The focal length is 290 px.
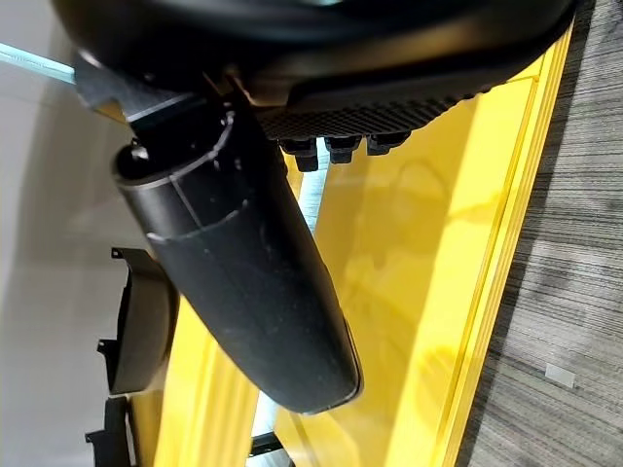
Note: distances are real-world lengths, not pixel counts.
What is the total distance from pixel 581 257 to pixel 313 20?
0.637 metres

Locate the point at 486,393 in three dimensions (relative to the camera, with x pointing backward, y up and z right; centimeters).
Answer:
(-57.0, -29.1, 33.9)

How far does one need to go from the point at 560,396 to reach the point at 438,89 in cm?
64.1

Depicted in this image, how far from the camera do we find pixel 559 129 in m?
0.540

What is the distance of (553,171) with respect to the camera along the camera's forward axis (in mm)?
540

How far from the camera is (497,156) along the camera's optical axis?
399 mm

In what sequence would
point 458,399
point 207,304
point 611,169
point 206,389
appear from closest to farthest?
point 207,304
point 206,389
point 458,399
point 611,169

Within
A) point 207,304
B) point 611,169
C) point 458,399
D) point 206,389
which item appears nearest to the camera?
point 207,304

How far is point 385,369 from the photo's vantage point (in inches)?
19.89

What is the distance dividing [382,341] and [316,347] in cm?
48.8

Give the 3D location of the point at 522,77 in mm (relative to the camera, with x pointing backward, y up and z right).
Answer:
(-395, 224, 285)

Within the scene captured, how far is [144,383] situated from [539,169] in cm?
70.6

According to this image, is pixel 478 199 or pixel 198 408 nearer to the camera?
pixel 198 408

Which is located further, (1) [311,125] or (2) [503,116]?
(2) [503,116]

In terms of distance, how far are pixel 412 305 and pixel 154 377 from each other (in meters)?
0.372

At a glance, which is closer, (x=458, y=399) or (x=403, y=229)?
(x=458, y=399)

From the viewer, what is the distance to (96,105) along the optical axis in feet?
0.154

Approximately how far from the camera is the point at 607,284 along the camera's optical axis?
45.6 centimetres

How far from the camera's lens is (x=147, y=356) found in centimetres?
27.3

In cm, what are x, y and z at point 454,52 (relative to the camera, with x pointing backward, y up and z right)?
(-4.6, 3.0, 2.2)

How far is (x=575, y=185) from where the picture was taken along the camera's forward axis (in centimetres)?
50.9

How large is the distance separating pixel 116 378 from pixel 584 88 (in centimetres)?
80.8

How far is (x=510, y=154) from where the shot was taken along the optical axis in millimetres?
384
